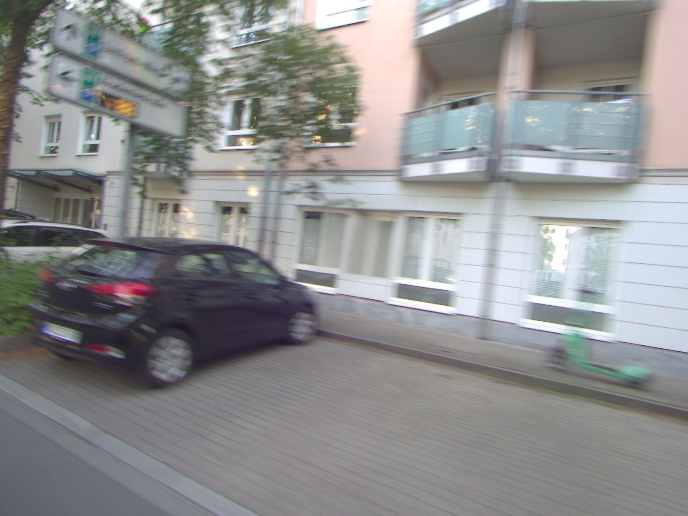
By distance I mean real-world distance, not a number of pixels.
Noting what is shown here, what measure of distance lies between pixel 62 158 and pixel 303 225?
11941mm

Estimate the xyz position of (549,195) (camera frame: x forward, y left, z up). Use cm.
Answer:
(780, -377, 109)

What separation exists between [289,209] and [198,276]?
578cm

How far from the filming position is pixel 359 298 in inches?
382

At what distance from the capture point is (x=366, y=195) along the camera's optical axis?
32.0 feet

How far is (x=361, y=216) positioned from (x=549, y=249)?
397 cm

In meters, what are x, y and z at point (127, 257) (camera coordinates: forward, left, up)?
(4.27, 2.18, 0.00)

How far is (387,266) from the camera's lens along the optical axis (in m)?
9.37

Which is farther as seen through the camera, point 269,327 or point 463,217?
point 463,217

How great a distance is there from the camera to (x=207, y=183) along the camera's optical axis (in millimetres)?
12441

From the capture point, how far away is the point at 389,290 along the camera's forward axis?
367 inches

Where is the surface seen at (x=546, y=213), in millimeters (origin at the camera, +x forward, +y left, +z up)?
(7798, -3731, 777)

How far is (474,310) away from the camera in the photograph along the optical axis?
27.5ft

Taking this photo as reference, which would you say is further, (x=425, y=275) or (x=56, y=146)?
(x=56, y=146)

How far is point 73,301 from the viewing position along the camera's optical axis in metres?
4.06

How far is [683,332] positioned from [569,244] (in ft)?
7.08

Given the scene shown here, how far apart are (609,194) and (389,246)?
13.8 feet

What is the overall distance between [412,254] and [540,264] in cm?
258

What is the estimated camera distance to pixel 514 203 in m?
8.11

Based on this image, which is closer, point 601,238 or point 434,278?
point 601,238

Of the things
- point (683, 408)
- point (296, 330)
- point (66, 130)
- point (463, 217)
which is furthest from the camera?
point (66, 130)

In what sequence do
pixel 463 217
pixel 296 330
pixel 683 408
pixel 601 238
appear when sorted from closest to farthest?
pixel 683 408
pixel 296 330
pixel 601 238
pixel 463 217

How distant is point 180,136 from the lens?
260 inches
